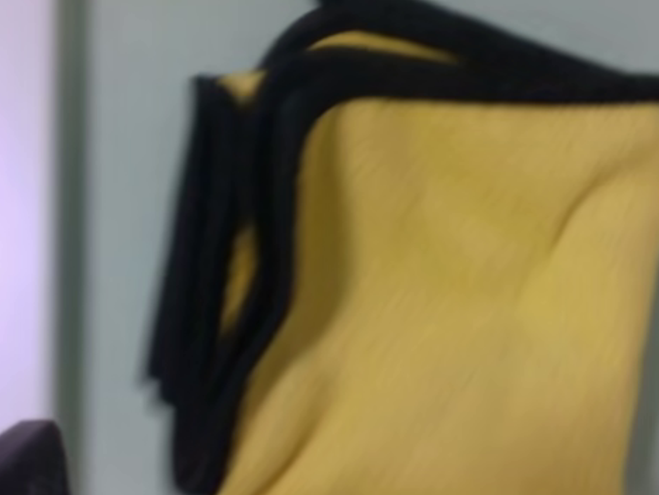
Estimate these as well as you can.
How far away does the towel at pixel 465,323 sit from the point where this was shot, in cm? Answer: roughly 26.6cm
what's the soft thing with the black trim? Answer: it looks like a folded yellow cloth.
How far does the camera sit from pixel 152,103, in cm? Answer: roughly 28.4cm
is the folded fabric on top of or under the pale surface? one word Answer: on
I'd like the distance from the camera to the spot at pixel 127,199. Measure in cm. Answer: roughly 28.2cm
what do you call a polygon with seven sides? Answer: a seven-sided polygon is called a heptagon.
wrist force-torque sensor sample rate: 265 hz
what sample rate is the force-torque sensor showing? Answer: 265 hz
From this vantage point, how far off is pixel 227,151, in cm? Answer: roughly 26.5cm
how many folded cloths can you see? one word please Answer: one
